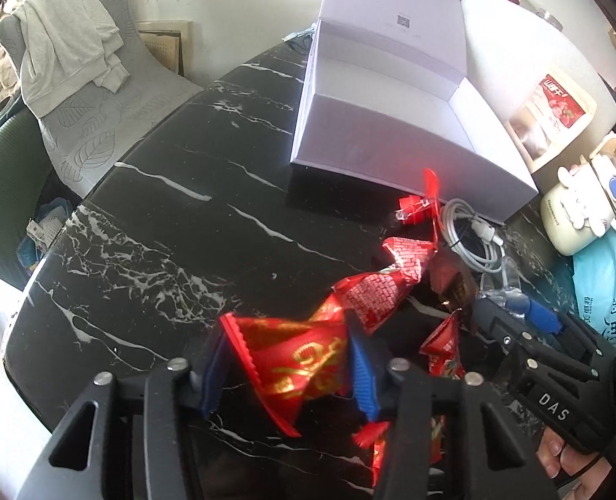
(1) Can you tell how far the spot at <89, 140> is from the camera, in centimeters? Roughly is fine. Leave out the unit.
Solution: 43
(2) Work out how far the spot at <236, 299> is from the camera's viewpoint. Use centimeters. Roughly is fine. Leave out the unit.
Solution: 13
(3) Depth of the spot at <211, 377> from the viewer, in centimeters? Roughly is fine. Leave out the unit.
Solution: 7
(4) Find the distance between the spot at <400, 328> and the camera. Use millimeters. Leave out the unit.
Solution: 144
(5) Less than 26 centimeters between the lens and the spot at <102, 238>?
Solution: yes
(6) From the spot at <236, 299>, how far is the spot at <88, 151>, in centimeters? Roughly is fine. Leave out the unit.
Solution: 63
